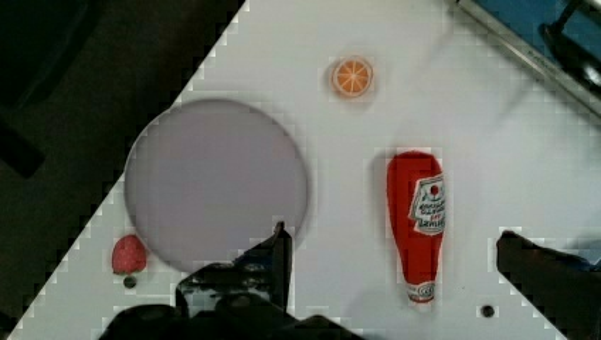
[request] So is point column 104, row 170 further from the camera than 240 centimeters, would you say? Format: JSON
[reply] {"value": false}
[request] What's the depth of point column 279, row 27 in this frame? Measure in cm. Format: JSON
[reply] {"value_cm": 52.7}
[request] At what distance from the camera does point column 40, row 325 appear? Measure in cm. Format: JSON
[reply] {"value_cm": 50.8}
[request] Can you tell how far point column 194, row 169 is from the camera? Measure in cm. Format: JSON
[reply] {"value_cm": 51.0}
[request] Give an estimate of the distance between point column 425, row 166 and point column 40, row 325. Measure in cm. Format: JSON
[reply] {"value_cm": 47.8}
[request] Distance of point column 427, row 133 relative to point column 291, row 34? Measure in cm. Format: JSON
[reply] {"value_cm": 20.3}
